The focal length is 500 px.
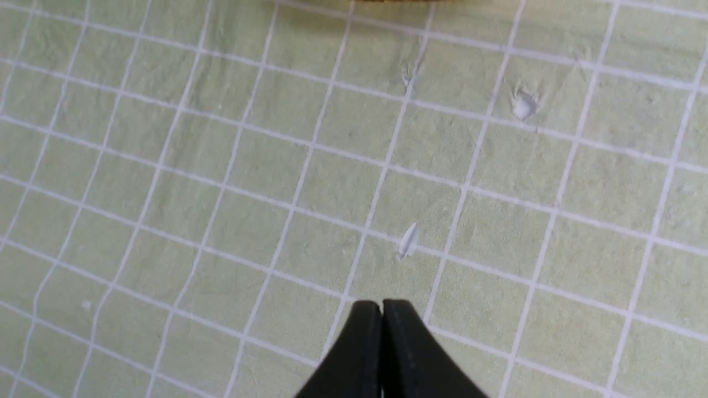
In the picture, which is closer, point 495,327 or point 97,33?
point 495,327

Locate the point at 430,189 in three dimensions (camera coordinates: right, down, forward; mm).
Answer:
(39, -11, 294)

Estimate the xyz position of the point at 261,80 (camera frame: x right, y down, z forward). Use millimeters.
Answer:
(-67, -83, 326)

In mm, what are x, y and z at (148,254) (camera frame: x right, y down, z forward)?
(-142, 31, 330)

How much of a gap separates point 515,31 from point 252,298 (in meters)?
0.224

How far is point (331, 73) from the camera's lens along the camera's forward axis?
316 millimetres

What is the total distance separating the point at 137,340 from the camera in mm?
324

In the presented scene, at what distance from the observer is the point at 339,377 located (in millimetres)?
82

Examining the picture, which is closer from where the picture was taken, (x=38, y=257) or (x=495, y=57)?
(x=495, y=57)

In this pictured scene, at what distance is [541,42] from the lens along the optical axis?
0.289m

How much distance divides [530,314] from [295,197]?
0.153 meters

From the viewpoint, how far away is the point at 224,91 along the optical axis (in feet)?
1.086

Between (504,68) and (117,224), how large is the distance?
26.8cm

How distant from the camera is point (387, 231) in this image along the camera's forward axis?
0.970 ft

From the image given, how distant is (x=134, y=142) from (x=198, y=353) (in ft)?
0.487

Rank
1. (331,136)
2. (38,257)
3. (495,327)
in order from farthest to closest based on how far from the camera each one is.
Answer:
(38,257), (331,136), (495,327)

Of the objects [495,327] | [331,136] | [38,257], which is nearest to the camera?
[495,327]

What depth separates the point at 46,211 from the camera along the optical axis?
354 millimetres

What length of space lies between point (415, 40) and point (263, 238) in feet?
0.505

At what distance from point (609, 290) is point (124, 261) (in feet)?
0.972

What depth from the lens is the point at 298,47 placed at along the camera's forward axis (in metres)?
0.322

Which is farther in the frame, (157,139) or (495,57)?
(157,139)

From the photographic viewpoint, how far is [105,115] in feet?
1.153
